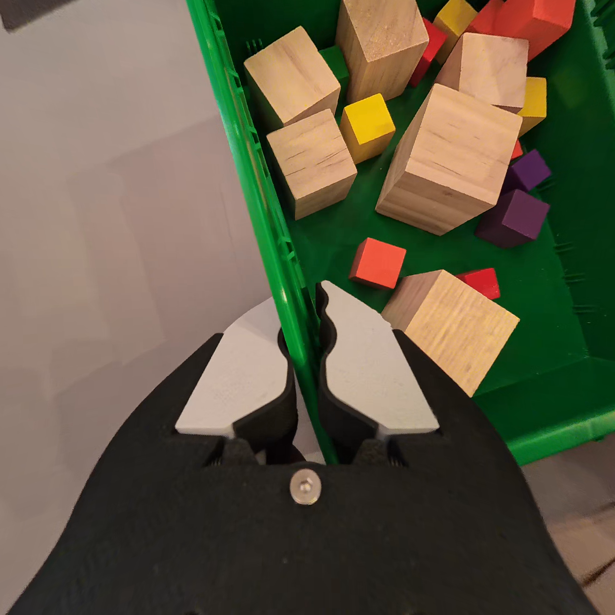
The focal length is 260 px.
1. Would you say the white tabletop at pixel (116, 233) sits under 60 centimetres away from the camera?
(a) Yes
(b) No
a
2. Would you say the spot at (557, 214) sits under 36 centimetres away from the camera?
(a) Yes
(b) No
a
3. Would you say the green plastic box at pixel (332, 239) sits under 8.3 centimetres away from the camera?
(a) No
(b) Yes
a
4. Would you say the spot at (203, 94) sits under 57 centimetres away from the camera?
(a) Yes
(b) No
a
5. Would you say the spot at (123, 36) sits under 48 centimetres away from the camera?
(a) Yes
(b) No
a
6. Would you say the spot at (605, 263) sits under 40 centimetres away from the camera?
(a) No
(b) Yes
b
